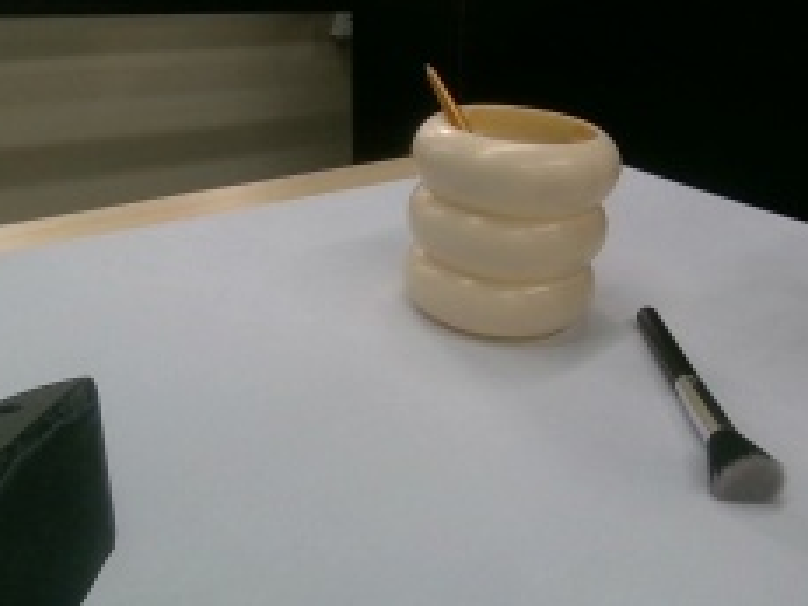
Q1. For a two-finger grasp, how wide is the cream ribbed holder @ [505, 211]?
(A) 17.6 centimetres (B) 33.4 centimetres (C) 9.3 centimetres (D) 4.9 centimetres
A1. C

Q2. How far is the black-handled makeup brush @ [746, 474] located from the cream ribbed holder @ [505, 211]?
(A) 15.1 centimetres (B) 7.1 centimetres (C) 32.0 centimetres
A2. A

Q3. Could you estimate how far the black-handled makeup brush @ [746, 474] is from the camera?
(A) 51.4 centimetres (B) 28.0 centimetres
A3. B

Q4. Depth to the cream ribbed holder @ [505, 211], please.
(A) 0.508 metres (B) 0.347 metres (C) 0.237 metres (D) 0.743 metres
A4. B

